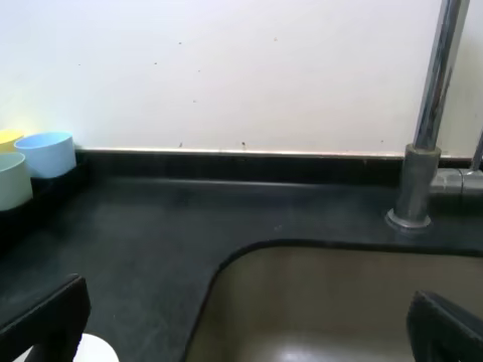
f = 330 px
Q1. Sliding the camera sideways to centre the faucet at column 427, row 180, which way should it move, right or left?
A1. Right.

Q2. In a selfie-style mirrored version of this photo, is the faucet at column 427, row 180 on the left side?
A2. Yes.

